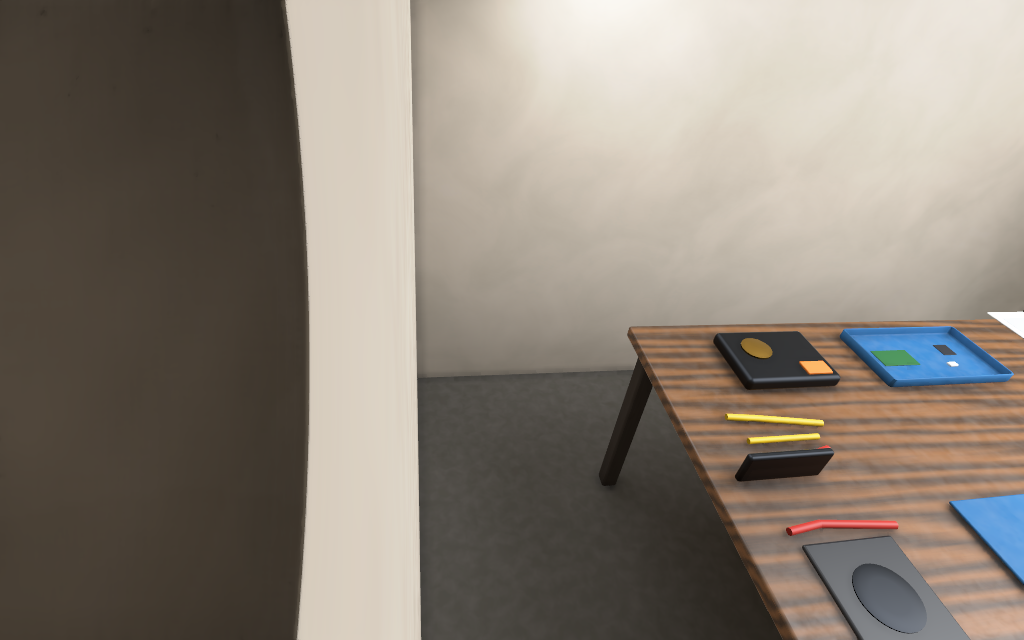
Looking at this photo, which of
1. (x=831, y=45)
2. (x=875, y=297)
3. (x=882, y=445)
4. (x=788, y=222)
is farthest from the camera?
(x=875, y=297)

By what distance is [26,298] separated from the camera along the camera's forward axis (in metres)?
0.138

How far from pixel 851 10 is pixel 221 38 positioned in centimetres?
206.7

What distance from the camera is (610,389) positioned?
2455 millimetres

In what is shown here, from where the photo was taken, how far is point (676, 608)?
1676 millimetres

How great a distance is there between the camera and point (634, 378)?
1.693 metres

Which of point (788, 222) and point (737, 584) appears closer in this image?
point (737, 584)

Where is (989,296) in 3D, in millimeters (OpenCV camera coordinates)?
(2486, -122, 2657)

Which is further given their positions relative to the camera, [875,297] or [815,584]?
[875,297]

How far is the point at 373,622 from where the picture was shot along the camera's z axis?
0.041m

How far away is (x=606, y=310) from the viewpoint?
2309 mm

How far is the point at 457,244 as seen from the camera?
198.1 cm

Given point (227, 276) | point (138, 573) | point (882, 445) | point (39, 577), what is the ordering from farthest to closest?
point (882, 445) → point (227, 276) → point (138, 573) → point (39, 577)

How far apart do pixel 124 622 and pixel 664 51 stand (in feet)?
6.175

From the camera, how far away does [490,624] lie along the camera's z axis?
1.581 meters

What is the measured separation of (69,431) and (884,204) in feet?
8.902

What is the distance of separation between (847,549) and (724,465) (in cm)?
28.1

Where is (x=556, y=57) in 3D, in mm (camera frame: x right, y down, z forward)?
(141, -833, 1619)

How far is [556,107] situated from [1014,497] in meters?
1.627

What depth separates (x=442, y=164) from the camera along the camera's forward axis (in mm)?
1776

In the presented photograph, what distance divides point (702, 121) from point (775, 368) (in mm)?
925

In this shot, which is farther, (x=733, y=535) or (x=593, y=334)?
(x=593, y=334)

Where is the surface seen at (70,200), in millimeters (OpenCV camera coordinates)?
(-135, -37, 157)
